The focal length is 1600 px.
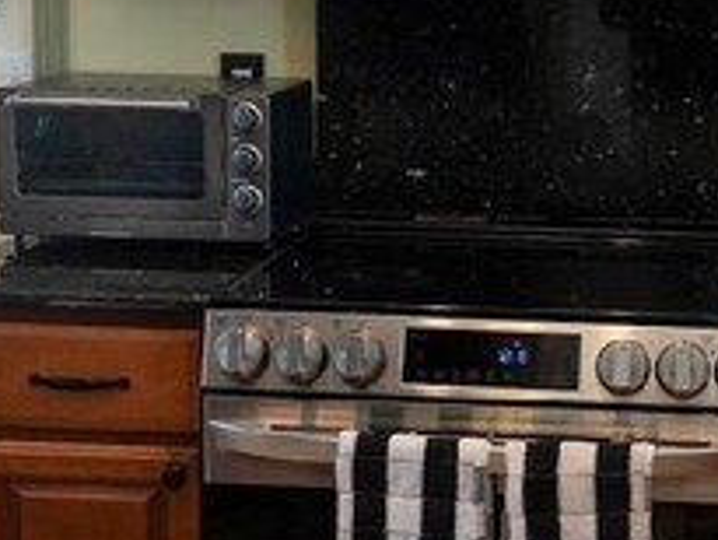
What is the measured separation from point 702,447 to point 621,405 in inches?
4.8

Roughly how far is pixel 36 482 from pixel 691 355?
96cm

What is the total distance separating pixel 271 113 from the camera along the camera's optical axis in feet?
8.12

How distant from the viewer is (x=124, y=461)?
7.73 ft

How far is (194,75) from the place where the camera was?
2.87 meters

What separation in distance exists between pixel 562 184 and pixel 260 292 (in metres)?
0.67

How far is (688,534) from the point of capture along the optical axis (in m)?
2.17

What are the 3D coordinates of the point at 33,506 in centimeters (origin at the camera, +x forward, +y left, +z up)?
(240, 46, -33)

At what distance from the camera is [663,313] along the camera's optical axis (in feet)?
7.05

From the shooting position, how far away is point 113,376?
2.34 metres

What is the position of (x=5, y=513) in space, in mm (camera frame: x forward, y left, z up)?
(2411, 497, -345)

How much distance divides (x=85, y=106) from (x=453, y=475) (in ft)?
2.73

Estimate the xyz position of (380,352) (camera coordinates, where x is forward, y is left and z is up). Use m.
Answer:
(2.21, -0.03, -0.11)

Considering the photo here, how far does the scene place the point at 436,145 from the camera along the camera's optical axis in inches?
109

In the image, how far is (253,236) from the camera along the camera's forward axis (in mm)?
2497

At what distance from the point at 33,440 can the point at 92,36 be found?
0.83 metres

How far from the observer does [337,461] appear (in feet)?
7.17
